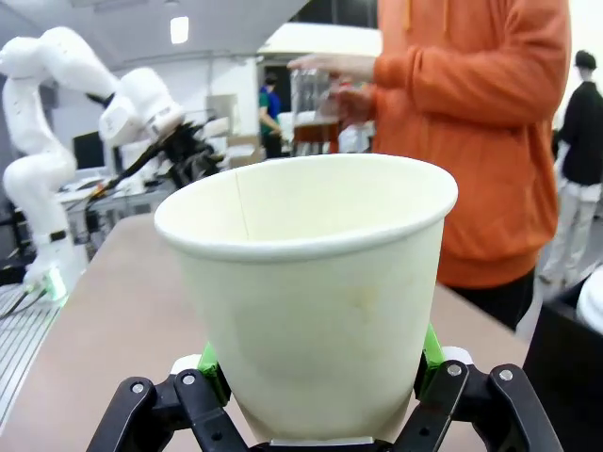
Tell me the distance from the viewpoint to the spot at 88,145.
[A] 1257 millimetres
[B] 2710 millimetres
B
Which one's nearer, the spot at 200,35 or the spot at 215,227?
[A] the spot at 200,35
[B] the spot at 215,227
B
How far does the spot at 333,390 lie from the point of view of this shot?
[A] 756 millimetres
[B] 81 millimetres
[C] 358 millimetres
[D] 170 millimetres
B
